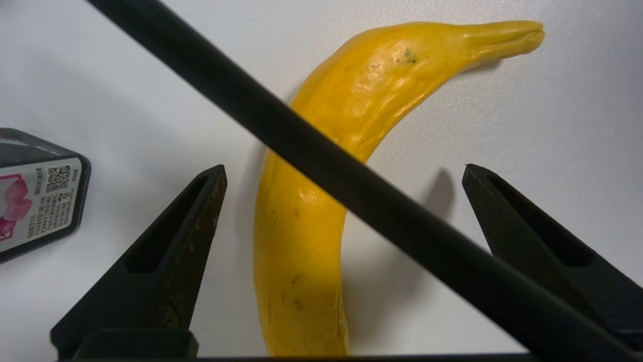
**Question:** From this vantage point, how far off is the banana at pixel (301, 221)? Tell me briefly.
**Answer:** Close to 111 millimeters.

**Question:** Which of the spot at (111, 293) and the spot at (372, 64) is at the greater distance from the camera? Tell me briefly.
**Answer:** The spot at (372, 64) is more distant.

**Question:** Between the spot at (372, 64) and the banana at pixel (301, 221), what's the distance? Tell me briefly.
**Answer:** 57 millimeters

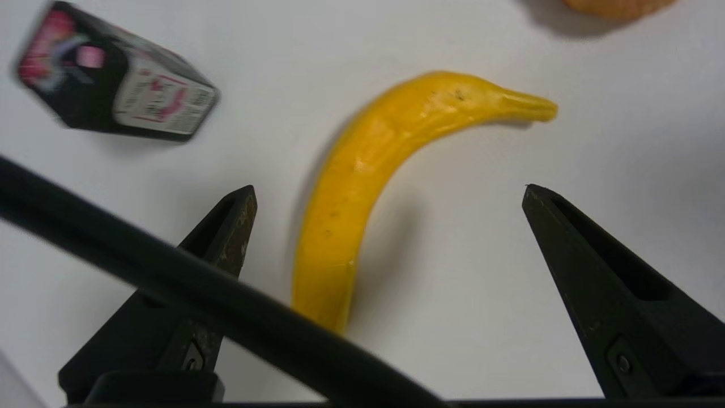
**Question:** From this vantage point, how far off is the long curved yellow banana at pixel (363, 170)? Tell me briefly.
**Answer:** Close to 178 millimeters.

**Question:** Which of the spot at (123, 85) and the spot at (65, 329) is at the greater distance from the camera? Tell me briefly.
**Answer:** The spot at (65, 329) is more distant.

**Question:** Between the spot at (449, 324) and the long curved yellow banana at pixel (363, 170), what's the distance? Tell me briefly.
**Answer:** 105 millimeters

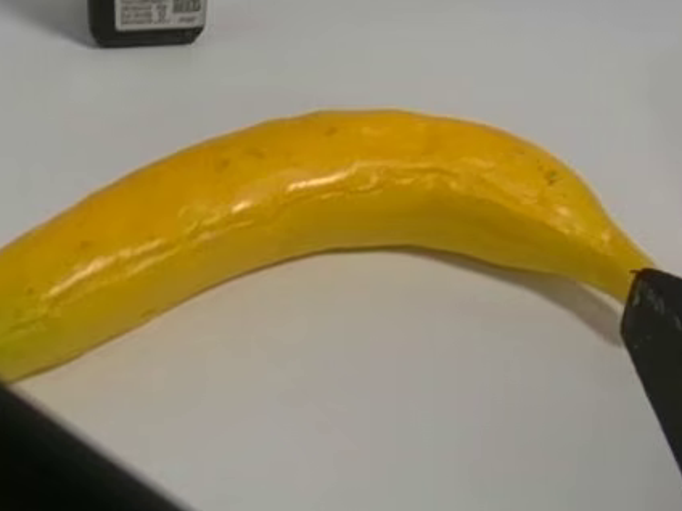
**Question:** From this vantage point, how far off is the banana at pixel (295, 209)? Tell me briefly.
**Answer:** Close to 279 millimeters.

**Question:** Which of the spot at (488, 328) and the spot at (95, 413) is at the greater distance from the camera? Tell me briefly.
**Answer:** The spot at (488, 328) is more distant.

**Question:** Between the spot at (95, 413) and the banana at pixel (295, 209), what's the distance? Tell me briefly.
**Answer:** 75 millimeters

